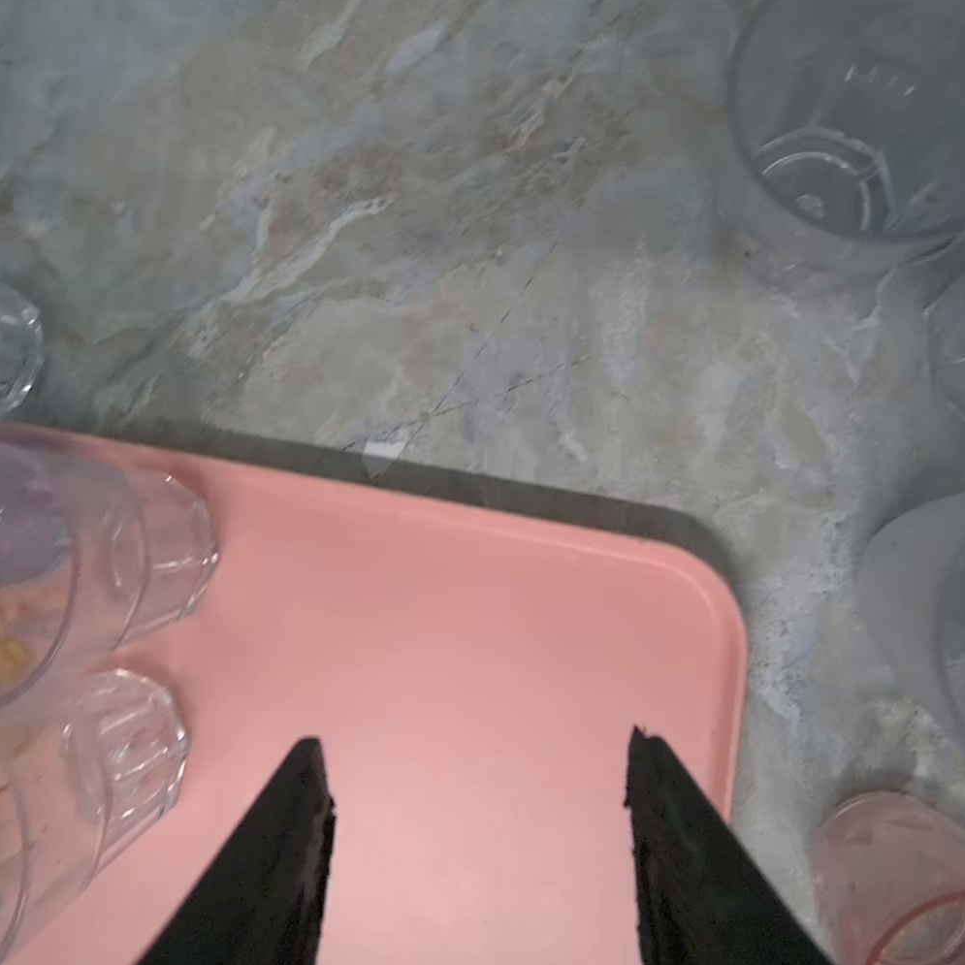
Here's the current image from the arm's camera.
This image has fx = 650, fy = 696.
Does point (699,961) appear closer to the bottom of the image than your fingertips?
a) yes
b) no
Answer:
a) yes
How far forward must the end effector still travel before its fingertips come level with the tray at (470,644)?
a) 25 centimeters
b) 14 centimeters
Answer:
b) 14 centimeters
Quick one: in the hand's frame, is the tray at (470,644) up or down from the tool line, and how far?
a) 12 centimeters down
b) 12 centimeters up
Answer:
a) 12 centimeters down
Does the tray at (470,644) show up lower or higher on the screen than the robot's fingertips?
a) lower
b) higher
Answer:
b) higher
